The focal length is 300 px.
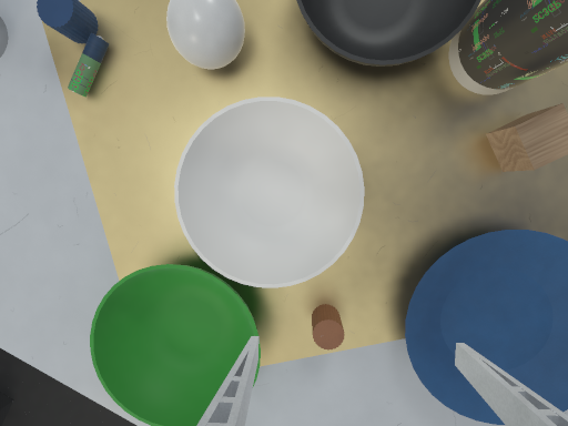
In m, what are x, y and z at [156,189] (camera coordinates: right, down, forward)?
(-0.115, -0.022, 0.269)

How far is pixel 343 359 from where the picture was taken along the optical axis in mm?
274

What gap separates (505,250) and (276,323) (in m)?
0.201

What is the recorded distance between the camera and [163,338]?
27.9cm

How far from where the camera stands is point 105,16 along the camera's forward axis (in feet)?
0.843

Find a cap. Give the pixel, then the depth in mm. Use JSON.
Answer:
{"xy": [327, 327], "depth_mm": 239}

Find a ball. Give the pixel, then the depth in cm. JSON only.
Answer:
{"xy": [206, 31], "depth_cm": 20.3}

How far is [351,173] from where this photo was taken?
0.227 m

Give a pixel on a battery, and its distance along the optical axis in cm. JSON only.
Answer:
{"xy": [88, 64], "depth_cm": 24.9}

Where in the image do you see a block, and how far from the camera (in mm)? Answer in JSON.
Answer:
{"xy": [531, 140], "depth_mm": 212}

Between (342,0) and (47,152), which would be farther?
(47,152)

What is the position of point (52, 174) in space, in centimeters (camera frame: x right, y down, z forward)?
(-21.3, -3.5, 27.5)

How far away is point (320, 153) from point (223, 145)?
7.9cm

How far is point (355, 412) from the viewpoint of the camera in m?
0.278

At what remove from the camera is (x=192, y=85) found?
25.8 centimetres

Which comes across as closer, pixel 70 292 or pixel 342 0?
pixel 342 0

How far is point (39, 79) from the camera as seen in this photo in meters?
0.267

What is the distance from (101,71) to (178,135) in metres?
0.087

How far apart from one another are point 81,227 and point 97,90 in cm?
12.5

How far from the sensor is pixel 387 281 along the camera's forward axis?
263mm

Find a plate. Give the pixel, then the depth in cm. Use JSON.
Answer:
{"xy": [494, 316], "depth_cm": 25.6}

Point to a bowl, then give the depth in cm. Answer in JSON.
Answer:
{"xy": [269, 192], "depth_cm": 25.9}

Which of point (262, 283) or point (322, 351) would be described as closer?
point (262, 283)
